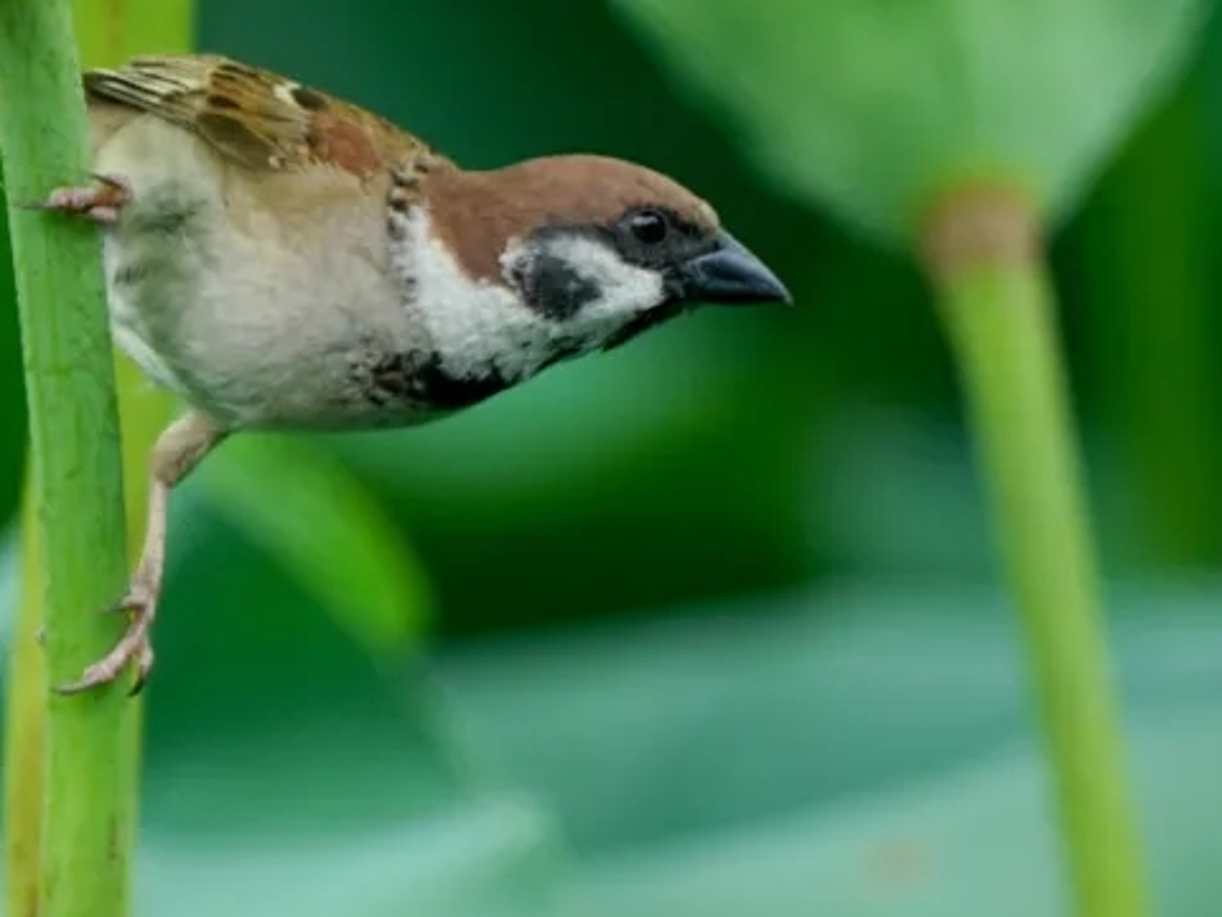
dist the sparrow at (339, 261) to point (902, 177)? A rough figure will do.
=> 28 centimetres.
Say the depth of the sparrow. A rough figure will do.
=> 69 centimetres.
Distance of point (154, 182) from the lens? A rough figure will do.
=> 68 centimetres.
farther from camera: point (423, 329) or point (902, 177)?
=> Point (902, 177).
